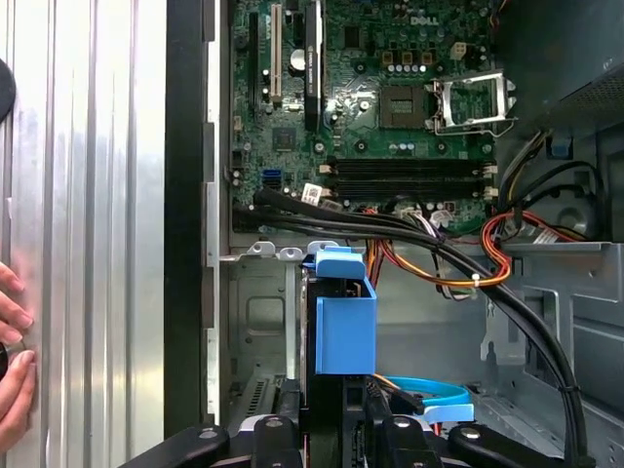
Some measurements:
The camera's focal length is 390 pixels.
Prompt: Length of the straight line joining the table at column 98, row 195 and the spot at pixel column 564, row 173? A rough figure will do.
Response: 45 centimetres

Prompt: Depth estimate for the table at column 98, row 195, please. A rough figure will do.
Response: 37 centimetres

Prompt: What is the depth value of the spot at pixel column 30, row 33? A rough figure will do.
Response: 37 centimetres

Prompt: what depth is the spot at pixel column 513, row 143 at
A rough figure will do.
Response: 37 centimetres

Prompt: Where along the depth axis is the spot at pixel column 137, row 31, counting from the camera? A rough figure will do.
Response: 38 centimetres

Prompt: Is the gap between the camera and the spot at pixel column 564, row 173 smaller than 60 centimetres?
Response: yes

